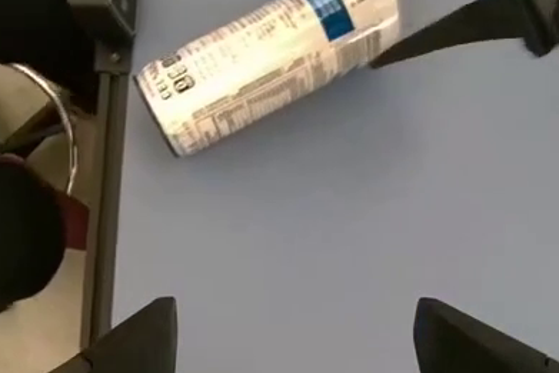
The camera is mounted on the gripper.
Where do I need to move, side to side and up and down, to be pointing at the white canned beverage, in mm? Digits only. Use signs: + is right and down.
[-6, -61]
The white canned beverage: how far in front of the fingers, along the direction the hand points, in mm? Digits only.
157
